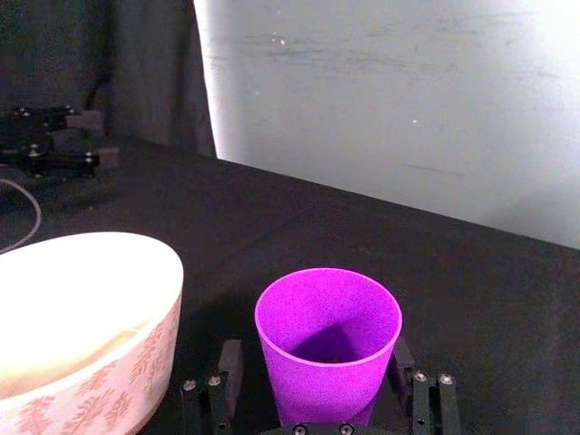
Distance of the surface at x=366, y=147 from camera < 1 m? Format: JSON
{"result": true}

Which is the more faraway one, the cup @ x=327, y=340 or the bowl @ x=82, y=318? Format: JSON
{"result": "bowl"}

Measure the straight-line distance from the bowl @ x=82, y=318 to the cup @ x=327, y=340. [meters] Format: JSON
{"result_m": 0.169}

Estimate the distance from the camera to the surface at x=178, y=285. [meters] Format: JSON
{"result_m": 0.190}

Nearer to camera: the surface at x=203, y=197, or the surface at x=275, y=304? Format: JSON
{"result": "surface at x=275, y=304"}

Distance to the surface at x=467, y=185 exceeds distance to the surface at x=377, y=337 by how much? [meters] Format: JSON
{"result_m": 0.507}

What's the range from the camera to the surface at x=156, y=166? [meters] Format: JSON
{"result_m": 0.602}

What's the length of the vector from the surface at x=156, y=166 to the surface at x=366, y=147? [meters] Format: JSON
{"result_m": 0.435}

